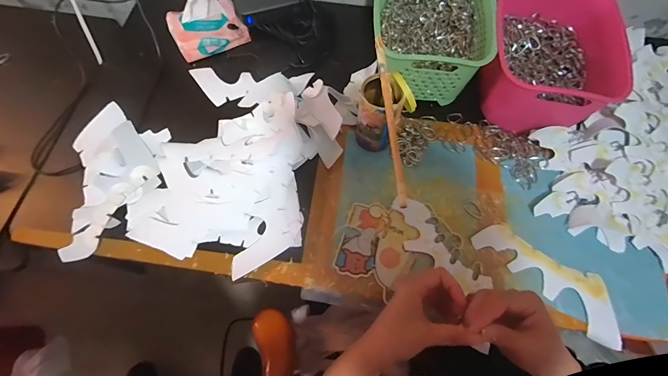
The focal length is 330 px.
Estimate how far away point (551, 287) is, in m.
0.479
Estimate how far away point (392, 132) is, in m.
0.436
